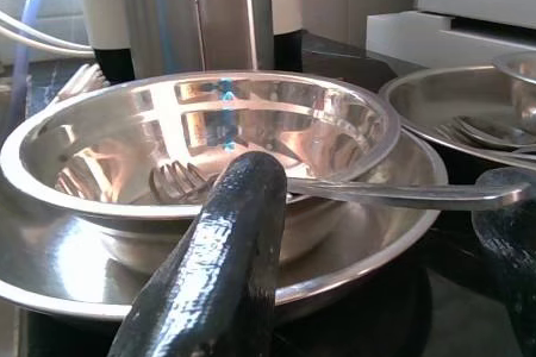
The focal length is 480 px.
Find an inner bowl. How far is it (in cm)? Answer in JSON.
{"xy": [93, 148], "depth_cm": 20.1}
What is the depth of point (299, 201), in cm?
15.2
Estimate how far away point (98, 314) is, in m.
0.117
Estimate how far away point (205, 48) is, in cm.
35.9
